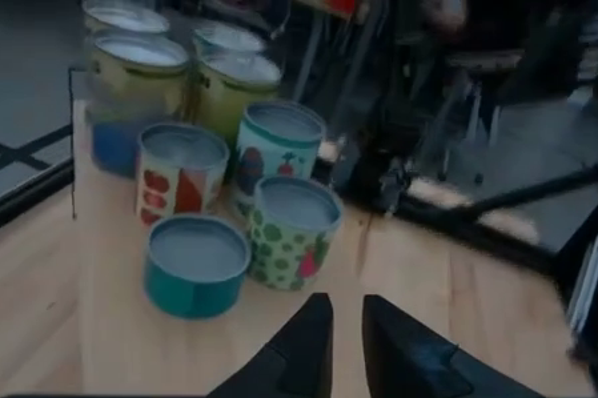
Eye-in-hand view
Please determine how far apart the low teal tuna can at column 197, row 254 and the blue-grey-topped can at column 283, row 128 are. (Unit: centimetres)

11.7

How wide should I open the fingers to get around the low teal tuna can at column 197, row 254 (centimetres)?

5.6

